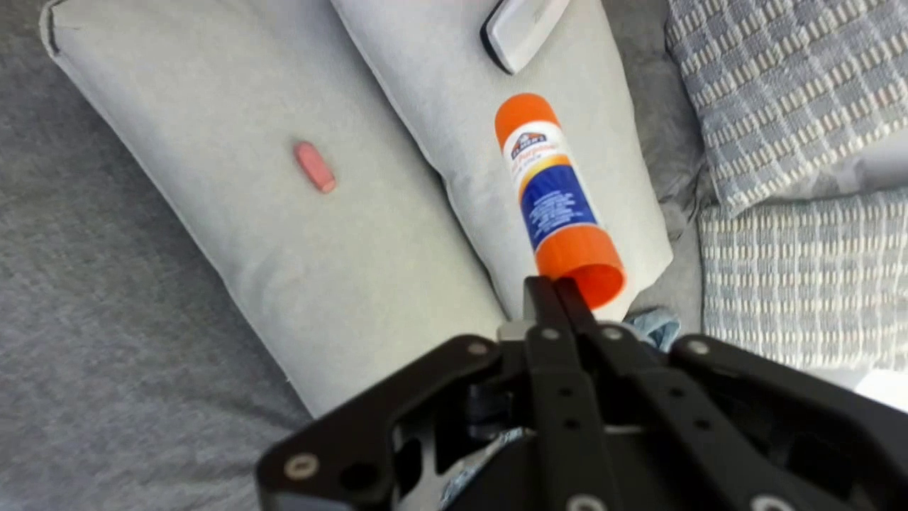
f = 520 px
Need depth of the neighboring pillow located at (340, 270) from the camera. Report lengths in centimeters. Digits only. 62.2
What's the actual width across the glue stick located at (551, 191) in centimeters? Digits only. 2.4
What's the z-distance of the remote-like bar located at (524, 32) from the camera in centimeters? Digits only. 53.6
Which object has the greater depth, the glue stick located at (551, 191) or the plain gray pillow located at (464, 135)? plain gray pillow
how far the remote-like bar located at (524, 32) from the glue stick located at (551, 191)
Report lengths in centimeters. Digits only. 40.9
